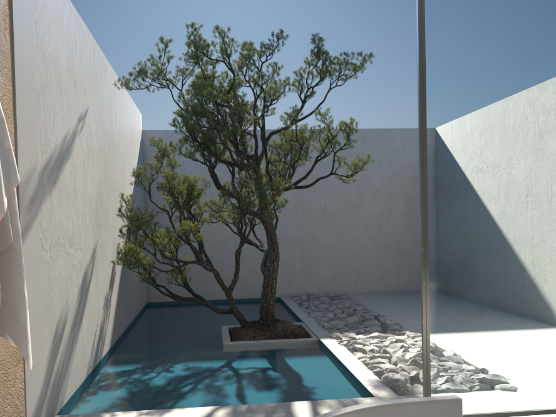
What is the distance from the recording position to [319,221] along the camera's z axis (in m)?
9.17

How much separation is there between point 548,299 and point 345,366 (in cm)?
182

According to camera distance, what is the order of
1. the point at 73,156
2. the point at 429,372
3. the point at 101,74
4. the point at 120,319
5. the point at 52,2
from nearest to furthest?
1. the point at 429,372
2. the point at 52,2
3. the point at 73,156
4. the point at 101,74
5. the point at 120,319

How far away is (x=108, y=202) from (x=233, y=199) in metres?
3.46

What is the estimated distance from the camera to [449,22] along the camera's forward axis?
334 cm

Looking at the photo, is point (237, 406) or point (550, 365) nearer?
point (550, 365)

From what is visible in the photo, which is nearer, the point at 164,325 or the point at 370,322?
the point at 370,322

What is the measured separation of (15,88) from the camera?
9.96 ft

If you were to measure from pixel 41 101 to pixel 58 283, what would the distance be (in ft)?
3.95

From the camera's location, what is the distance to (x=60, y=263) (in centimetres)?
379

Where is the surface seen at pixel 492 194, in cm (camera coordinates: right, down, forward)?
(128, -8, 334)

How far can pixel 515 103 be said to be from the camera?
11.1ft

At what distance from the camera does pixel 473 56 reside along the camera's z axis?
335 cm

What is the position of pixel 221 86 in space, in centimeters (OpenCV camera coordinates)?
(-58, -125, 577)

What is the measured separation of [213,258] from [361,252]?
246cm

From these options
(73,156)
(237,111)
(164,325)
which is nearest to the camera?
(73,156)

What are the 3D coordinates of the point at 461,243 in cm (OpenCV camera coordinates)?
(109, 21, 331)

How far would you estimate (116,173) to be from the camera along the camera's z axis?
6235 millimetres

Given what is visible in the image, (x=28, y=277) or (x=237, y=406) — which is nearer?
(x=28, y=277)

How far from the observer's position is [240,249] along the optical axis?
5.74 metres

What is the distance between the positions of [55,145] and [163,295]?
5363 mm

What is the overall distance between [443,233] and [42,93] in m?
2.64

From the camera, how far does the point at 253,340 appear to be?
228 inches
